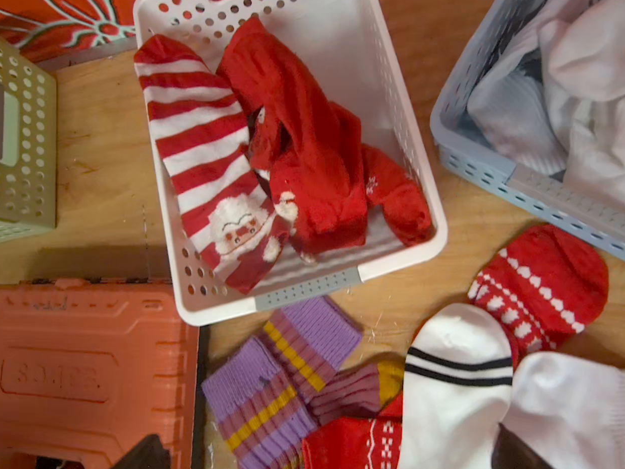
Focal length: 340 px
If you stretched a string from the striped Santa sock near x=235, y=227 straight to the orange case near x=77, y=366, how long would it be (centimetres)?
19.4 cm.
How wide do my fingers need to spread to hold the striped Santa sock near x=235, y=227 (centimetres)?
6.6 cm.
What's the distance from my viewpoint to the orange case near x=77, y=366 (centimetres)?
31.7 cm.
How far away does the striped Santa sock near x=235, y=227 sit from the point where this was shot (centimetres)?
30.2 cm.
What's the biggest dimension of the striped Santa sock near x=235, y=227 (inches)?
8.9 in.
